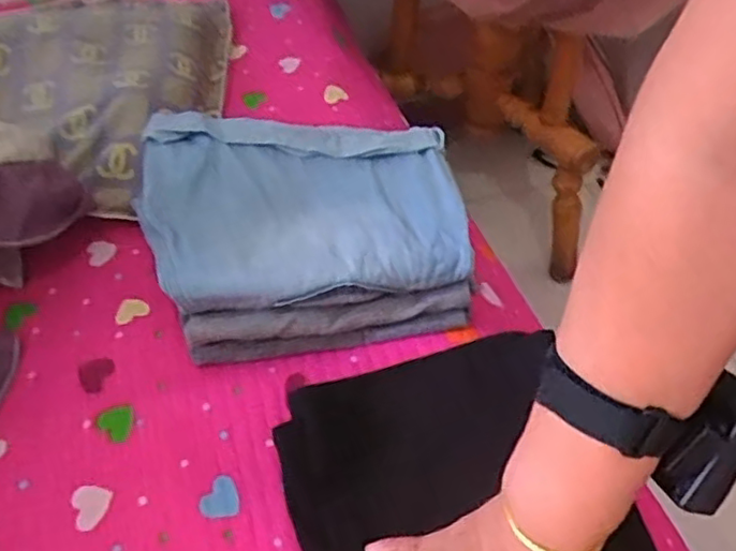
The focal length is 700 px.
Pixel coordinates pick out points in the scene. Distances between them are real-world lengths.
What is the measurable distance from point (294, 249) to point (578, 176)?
670 millimetres

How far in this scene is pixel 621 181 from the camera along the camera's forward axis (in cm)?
29.6

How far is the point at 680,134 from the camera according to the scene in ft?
0.877

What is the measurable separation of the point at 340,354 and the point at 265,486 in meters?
0.134

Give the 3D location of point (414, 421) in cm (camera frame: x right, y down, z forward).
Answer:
(3.5, 10.8, 51.8)

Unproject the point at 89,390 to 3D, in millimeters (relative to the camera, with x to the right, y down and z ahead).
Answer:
(-229, 95, 576)

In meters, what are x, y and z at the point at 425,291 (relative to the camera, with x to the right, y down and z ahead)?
(0.048, 0.013, 0.584)

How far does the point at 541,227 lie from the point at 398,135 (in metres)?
0.718

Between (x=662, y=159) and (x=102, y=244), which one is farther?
(x=102, y=244)

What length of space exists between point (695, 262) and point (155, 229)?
16.76 inches

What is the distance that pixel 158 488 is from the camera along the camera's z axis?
51.0 centimetres

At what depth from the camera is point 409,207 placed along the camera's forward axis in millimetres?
603

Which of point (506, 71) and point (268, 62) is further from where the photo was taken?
point (506, 71)

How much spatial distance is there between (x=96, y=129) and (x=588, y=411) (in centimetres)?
60.4

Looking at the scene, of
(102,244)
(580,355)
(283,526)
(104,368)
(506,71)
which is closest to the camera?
(580,355)

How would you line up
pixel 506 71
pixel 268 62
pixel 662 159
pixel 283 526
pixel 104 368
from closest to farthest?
pixel 662 159, pixel 283 526, pixel 104 368, pixel 268 62, pixel 506 71

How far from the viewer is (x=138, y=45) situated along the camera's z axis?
819mm

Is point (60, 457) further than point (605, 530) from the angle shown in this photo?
Yes

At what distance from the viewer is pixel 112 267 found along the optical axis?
0.676 m

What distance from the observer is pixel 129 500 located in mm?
504

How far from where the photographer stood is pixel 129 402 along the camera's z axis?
561 mm

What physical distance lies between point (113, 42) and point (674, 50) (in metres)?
0.711

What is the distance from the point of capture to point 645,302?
0.969 ft
